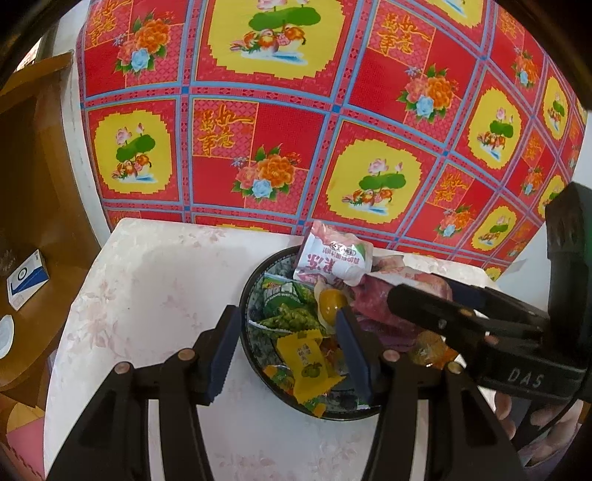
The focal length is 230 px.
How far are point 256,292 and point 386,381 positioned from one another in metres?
0.142

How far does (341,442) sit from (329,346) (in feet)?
0.272

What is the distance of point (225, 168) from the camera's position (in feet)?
0.753

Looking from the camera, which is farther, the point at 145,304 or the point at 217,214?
the point at 217,214

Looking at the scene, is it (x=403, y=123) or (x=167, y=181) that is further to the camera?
(x=167, y=181)

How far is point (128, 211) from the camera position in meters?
0.255

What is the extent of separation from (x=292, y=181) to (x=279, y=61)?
13.1 cm

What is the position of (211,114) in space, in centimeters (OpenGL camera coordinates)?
(-7.4, 13.3, -18.4)

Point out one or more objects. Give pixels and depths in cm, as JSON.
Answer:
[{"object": "yellow candy packet", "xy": [307, 362], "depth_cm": 12.4}, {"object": "white floral table", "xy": [155, 296], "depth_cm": 17.9}, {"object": "yellow jelly cup", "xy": [329, 302], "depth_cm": 16.0}, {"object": "red-yellow patterned cloth", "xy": [315, 130], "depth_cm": 20.1}, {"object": "dark round bowl", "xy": [247, 334], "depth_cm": 16.2}, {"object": "white-pink jelly pouch", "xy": [333, 259], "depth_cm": 20.1}]

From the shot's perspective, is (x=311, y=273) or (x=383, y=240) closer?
(x=311, y=273)

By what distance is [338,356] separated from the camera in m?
0.156

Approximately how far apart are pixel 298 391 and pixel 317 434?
59 millimetres

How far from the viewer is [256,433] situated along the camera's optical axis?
123 millimetres

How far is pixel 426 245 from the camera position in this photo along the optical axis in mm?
318

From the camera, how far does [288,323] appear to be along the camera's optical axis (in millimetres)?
153

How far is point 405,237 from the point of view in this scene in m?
0.306

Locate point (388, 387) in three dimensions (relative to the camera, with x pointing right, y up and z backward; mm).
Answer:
(35, -47, -63)

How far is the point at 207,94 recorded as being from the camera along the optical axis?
16.8 cm
